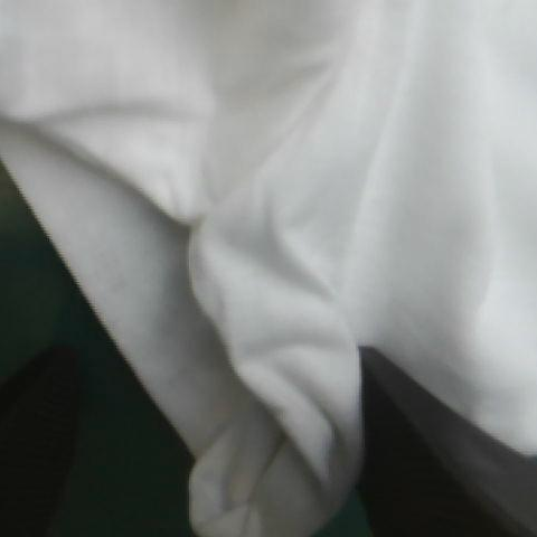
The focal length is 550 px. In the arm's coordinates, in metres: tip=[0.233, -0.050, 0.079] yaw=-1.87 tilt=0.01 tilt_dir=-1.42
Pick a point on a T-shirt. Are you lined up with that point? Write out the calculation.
T-shirt: pixel (281, 370)
Where the gripper would land: (216, 386)
Gap right in the picture ≈ 0.012 m
Gap up in the picture ≈ 0.012 m
Picture right, in the arm's axes = (cos(yaw), sin(yaw)) = (cos(-1.87), sin(-1.87)) = (-0.295, -0.956)
Picture up, in the arm's axes = (-sin(yaw), cos(yaw)) = (0.956, -0.295)
Move = gap right × picture right + gap up × picture up = 0.012 × (-0.295, -0.956) + 0.012 × (0.956, -0.295) = (0.008, -0.015) m
New position = tip + move = (0.233, -0.050) + (0.008, -0.015) = (0.241, -0.065) m
Length of the move = √(0.008² + (-0.015)²) = 0.017 m
Lined up (within 0.02 m)? 0.017 < 0.02, so yes
